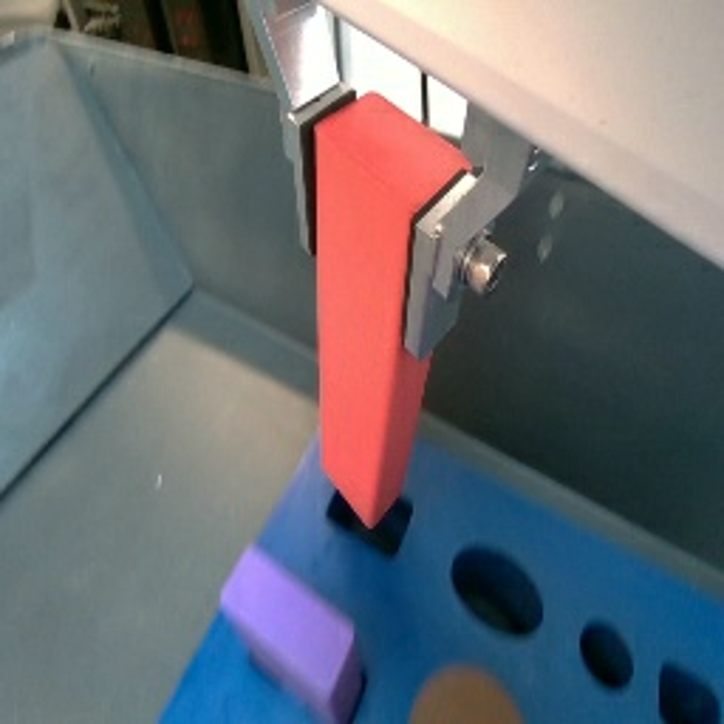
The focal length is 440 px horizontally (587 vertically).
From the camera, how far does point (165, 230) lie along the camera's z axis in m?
0.42

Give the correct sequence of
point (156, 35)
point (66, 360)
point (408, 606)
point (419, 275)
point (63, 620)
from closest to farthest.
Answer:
point (419, 275)
point (408, 606)
point (63, 620)
point (66, 360)
point (156, 35)

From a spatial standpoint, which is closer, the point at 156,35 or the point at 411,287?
the point at 411,287

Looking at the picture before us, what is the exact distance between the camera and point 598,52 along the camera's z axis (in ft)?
0.21

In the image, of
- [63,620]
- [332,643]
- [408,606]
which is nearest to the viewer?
[332,643]

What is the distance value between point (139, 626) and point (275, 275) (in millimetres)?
212

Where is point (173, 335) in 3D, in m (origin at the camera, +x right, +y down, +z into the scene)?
(-0.163, -0.018, 0.399)

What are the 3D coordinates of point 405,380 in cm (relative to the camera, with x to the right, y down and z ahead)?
(1.9, 0.5, 15.9)

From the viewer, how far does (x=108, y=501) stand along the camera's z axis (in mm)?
314

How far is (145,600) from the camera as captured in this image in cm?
27.6

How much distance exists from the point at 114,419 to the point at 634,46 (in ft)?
1.24

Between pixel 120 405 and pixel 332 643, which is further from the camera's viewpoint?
pixel 120 405

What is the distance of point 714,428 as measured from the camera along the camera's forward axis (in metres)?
0.24

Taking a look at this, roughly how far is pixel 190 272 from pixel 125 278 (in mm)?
57

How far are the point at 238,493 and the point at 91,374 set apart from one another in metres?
0.16

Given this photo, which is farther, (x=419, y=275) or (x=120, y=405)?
(x=120, y=405)

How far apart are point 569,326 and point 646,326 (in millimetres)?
39

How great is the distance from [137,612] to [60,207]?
26.5 centimetres

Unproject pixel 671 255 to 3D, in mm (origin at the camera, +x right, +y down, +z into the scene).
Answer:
(164, -41, 225)

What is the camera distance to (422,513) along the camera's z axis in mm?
242

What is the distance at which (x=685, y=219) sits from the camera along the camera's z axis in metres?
0.07

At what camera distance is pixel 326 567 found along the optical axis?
0.753ft

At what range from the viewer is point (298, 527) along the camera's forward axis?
242 millimetres
